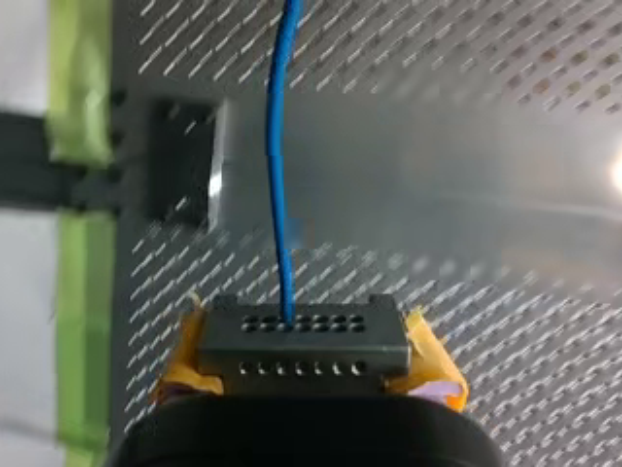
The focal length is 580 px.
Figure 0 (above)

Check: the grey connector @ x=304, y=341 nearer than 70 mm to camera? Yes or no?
no
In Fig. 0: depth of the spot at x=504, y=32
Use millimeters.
412 mm
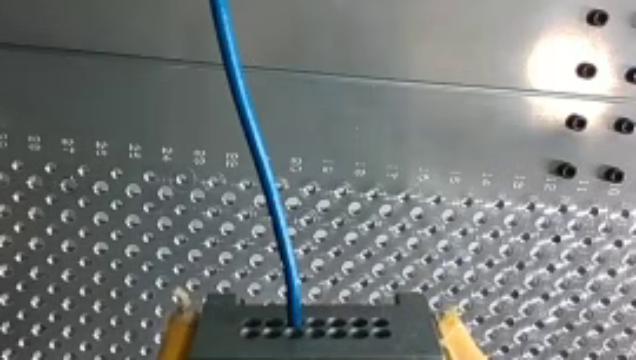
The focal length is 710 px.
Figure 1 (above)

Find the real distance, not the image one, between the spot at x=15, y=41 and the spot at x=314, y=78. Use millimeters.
175 mm
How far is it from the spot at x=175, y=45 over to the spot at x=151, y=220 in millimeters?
108 mm
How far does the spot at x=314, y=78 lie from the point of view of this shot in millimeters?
429 mm
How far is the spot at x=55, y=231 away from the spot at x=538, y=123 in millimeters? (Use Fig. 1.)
308 mm
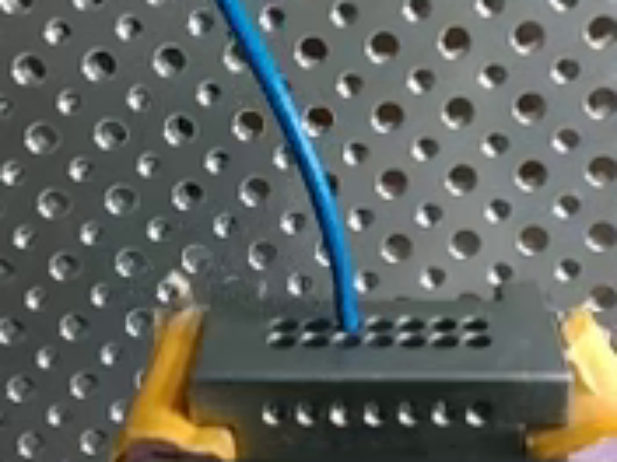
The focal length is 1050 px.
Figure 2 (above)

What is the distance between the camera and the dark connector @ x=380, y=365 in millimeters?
115 mm
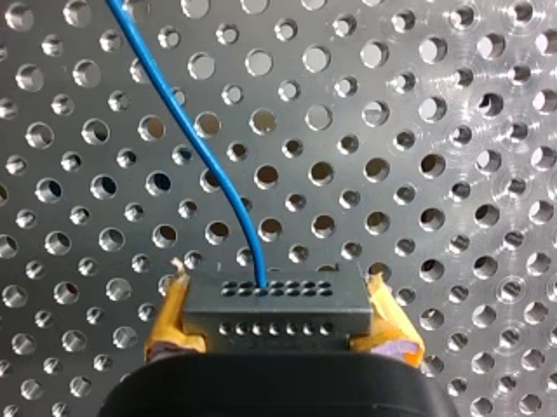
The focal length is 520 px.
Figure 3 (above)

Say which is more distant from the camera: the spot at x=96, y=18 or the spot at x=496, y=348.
the spot at x=496, y=348
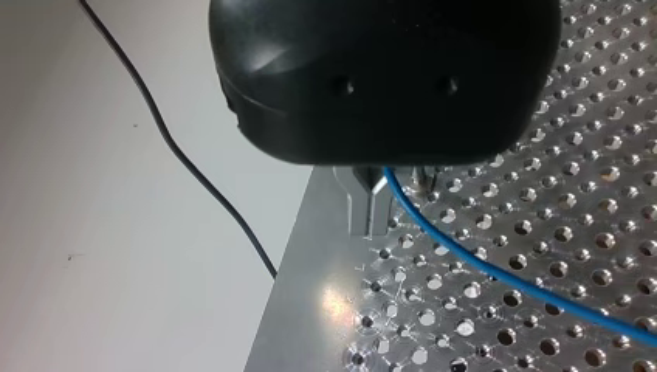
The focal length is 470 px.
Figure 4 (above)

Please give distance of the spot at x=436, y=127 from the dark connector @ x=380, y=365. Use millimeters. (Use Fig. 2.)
191 mm
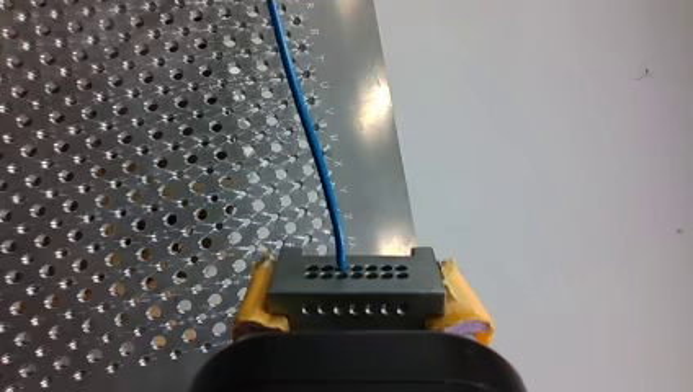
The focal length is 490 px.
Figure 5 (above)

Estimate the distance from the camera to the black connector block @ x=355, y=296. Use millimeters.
111 mm
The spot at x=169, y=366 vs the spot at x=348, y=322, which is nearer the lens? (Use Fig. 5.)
the spot at x=348, y=322
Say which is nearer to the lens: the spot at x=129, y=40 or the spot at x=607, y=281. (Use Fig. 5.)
the spot at x=129, y=40
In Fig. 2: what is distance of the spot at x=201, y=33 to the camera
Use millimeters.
297 mm
